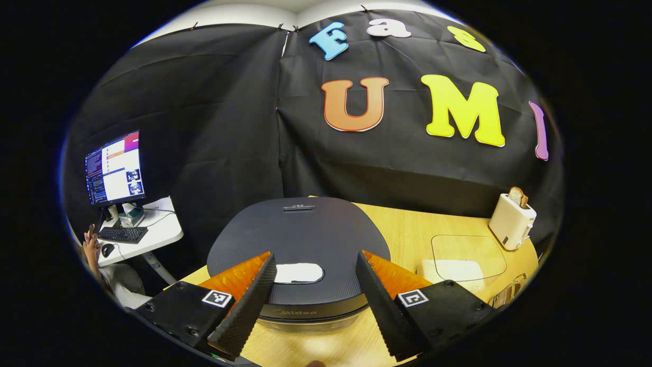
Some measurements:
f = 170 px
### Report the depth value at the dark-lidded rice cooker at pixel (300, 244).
6 inches, roughly.

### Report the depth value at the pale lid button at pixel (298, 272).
5 inches, roughly.

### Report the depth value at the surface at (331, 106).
26 inches, roughly.

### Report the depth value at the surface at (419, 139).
20 inches, roughly.

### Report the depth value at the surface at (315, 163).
30 inches, roughly.

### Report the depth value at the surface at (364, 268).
4 inches, roughly.

